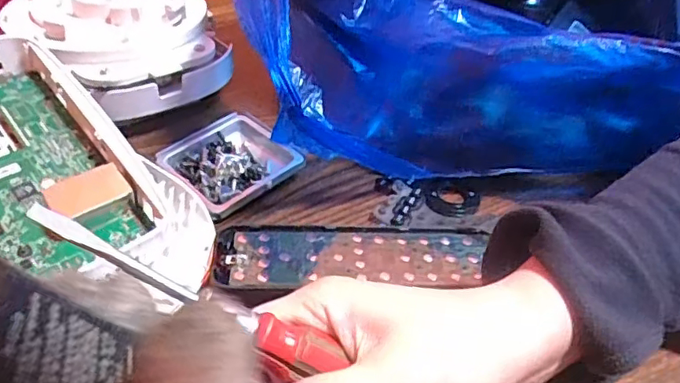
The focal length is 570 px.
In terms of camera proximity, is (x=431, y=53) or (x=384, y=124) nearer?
(x=431, y=53)

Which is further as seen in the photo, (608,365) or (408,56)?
(408,56)

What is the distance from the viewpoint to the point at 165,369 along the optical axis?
10.6 cm

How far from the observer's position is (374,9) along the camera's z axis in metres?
0.36

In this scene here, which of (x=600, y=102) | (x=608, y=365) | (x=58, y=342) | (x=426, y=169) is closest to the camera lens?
(x=58, y=342)

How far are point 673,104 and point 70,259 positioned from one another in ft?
1.07

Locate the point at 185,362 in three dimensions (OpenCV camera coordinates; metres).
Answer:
(-0.029, 0.032, 0.107)

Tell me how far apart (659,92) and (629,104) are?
16 millimetres

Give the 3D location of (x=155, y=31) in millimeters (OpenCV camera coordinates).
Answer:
(-125, -108, 385)

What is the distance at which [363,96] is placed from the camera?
37.4 cm

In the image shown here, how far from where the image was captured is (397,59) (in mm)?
347

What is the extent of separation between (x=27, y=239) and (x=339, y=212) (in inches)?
6.51

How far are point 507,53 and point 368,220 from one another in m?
0.12

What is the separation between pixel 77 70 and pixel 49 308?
268mm

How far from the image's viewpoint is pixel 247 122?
15.09 inches

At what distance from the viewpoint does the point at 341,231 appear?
30.7 cm

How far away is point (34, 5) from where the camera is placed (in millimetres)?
402

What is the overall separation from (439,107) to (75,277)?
244 mm

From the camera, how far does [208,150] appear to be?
0.36 m

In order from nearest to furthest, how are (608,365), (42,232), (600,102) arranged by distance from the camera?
(608,365), (42,232), (600,102)

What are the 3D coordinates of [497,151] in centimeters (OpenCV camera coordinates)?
(9.8, -2.5, 35.4)

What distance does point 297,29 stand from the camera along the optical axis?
1.272 ft

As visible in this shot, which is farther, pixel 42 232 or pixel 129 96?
pixel 129 96
